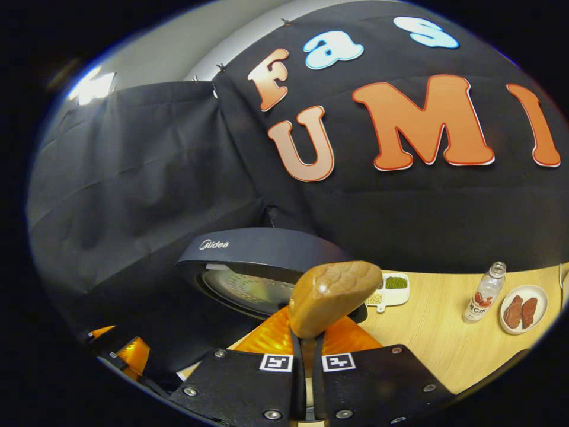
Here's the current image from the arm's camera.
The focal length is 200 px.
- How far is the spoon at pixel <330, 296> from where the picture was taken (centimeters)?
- 7.3 centimeters or so.
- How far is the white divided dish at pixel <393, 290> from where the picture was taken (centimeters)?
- 46.0 centimeters or so.
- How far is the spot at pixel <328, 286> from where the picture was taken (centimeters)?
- 7.6 centimeters or so.
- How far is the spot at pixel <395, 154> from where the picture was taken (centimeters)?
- 45.7 centimeters or so.
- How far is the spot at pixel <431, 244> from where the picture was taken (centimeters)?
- 47.3 centimeters or so.
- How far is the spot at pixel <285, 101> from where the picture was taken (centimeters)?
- 62.7 centimeters or so.
